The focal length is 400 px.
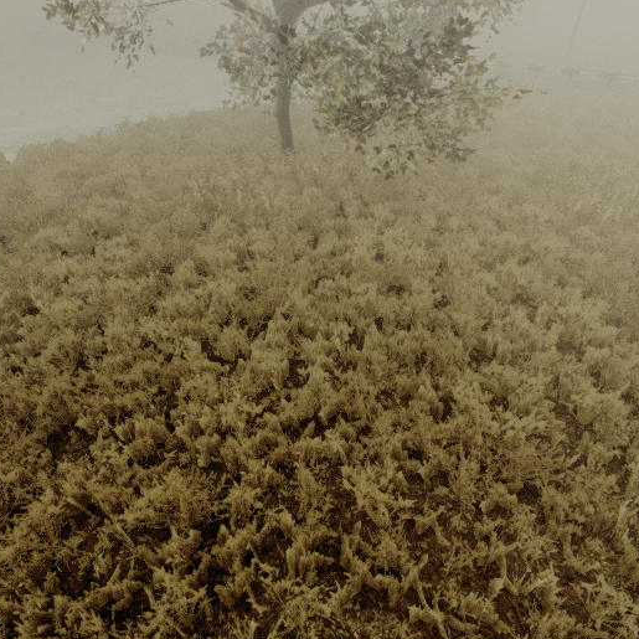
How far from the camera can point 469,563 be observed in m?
3.54

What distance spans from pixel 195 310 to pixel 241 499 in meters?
3.19

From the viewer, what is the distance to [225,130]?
14185 mm

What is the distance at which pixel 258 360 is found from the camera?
5.42 meters

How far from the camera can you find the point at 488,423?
4.03m

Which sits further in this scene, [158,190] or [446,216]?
[158,190]

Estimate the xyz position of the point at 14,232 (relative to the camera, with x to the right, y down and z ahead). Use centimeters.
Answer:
(-608, -175, 832)

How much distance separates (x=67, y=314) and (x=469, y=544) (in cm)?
581

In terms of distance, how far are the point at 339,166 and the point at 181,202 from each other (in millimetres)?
4301

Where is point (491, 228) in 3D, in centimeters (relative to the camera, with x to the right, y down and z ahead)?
(361, -190, 804)

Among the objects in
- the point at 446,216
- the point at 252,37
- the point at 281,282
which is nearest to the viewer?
the point at 281,282

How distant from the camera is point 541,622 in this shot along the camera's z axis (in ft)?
9.50

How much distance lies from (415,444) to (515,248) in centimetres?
465

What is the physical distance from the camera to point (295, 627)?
3.28 meters

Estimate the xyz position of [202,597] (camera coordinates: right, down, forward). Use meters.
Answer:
(-0.91, 2.19, 3.23)

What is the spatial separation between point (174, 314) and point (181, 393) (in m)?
1.76

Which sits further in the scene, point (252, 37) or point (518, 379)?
point (252, 37)

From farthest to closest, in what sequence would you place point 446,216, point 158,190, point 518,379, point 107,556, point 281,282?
point 158,190 → point 446,216 → point 281,282 → point 518,379 → point 107,556

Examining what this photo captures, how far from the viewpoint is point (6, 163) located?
12.7m

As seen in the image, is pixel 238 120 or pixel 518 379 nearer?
pixel 518 379

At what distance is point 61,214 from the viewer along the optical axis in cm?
953

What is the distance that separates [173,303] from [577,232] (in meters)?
7.72
